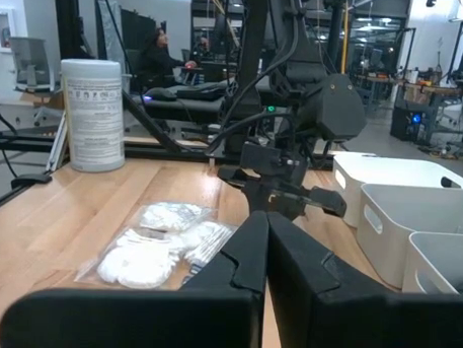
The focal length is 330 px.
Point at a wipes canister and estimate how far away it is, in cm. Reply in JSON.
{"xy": [92, 115], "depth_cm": 61.0}
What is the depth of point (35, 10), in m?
3.961
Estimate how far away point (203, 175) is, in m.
0.665
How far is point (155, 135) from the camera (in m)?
0.727
